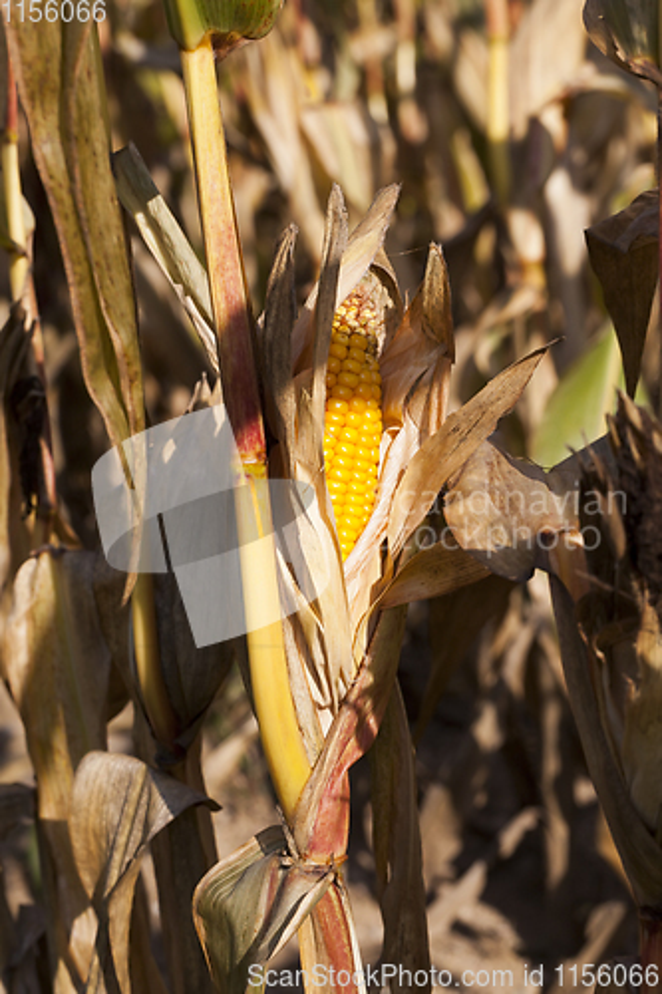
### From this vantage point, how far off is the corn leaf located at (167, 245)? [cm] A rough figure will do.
60 centimetres.

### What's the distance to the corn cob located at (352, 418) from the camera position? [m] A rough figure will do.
0.61 metres.

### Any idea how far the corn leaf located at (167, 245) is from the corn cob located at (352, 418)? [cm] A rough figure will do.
12 centimetres.

